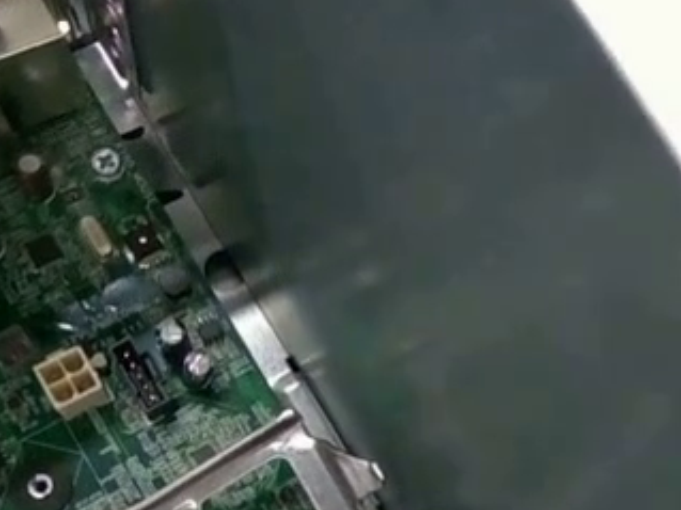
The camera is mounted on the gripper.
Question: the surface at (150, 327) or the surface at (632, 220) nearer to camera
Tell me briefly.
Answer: The surface at (632, 220) is closer.

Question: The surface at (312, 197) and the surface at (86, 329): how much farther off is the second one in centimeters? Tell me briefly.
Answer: I'd say 5.9 cm.

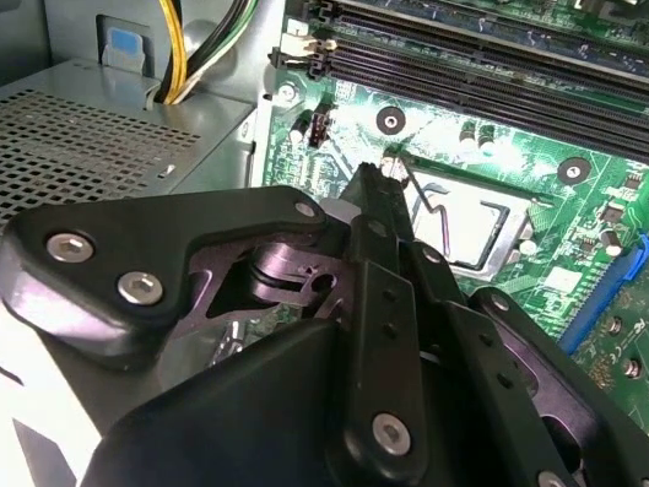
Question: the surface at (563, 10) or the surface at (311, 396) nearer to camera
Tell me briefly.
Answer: The surface at (311, 396) is closer.

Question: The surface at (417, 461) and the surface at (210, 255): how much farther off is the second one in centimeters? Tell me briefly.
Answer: I'd say 2.9 cm.

